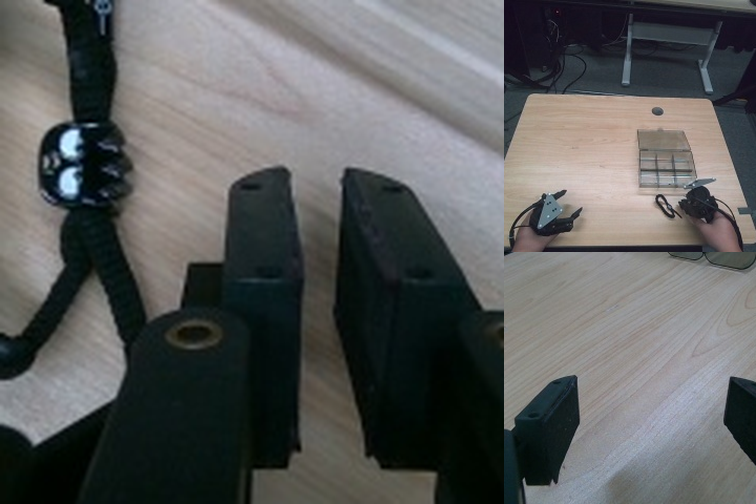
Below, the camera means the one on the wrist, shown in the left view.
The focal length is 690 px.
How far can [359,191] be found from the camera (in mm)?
89

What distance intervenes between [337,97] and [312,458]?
5.9cm

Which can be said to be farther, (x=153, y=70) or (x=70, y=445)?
(x=153, y=70)

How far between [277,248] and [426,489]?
0.180 ft

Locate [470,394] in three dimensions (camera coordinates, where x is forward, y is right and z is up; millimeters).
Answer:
(68, 21, -14)

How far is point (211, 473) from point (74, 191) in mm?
65

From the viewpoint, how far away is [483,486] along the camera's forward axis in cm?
6.9

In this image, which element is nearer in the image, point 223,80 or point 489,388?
point 489,388

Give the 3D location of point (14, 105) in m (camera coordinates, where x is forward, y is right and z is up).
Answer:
(0.118, -0.041, 0.025)

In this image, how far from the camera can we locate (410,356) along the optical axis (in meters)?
0.076

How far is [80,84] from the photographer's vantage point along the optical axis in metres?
0.109

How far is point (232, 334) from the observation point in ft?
0.229

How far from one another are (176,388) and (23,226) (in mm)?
64

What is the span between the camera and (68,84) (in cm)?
11.9

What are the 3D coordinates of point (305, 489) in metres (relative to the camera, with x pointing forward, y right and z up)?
(0.111, 0.009, -0.037)

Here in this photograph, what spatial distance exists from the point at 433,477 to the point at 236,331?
0.056 metres

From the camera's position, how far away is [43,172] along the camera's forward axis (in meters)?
0.109

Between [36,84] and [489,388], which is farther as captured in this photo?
[36,84]

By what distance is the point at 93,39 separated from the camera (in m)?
0.108

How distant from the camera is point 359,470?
111 mm

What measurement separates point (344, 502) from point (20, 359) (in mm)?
54
